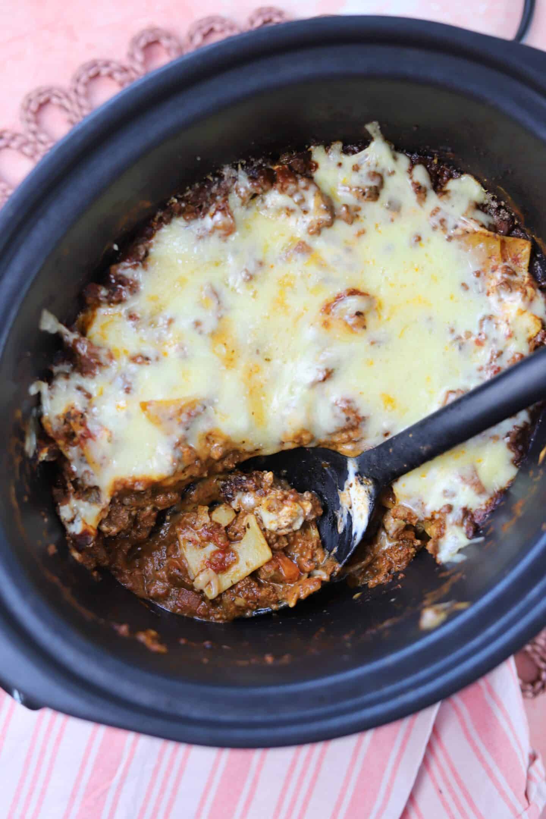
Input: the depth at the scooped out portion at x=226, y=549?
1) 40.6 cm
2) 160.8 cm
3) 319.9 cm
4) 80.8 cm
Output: 1)
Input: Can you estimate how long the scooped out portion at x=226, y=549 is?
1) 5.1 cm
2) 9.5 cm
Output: 2)
